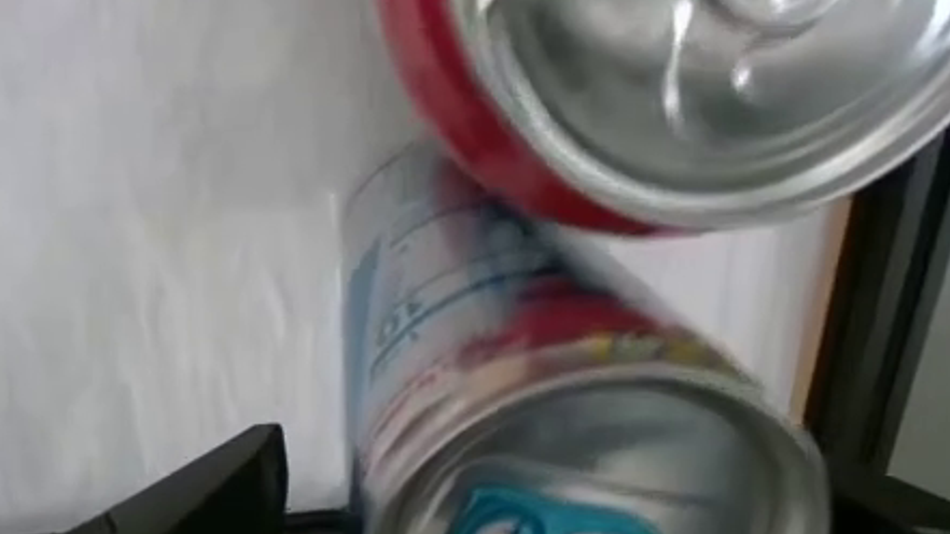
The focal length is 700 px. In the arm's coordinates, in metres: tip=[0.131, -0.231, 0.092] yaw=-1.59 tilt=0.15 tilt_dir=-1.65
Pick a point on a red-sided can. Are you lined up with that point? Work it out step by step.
Red-sided can: pixel (709, 67)
Spot straight below the gripper: (496, 462)
Gap right in the image ≈ 0.012 m
Gap up in the image ≈ 0.057 m
Image right, in the arm's axes = (cos(yaw), sin(yaw)) = (cos(-1.59), sin(-1.59)) = (-0.019, -1.000)
Image up, in the arm's axes = (-sin(yaw), cos(yaw)) = (1.000, -0.019)
Move = gap right * image right + gap up * image up = 0.012 * (-0.019, -1.000) + 0.057 * (1.000, -0.019) = (0.057, -0.013) m
Target = tip + move = (0.131, -0.231) + (0.057, -0.013) = (0.188, -0.244) m
Length of the move = sqrt(0.057^2 + (-0.013)^2) = 0.058 m
Lined up (within 0.02 m)? 0.058 >= 0.02, so no
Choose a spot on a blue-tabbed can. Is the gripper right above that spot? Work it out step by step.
Blue-tabbed can: pixel (580, 530)
Spot straight below the gripper: (496, 462)
Gap right in the image ≈ 0.002 m
Gap up in the image ≈ 0.011 m, after correcting for the viewing angle (in raw pixels, the point is below the landing spot)
Image right, in the arm's axes = (cos(yaw), sin(yaw)) = (cos(-1.59), sin(-1.59)) = (-0.019, -1.000)
Image up, in the arm's axes = (-sin(yaw), cos(yaw)) = (1.000, -0.019)
Move = gap right * image right + gap up * image up = 0.002 * (-0.019, -1.000) + 0.011 * (1.000, -0.019) = (0.011, -0.002) m
Target = tip + move = (0.131, -0.231) + (0.011, -0.002) = (0.142, -0.233) m
Length of the move = sqrt(0.011^2 + (-0.002)^2) = 0.011 m
Lined up (within 0.02 m)? 0.011 < 0.02, so yes
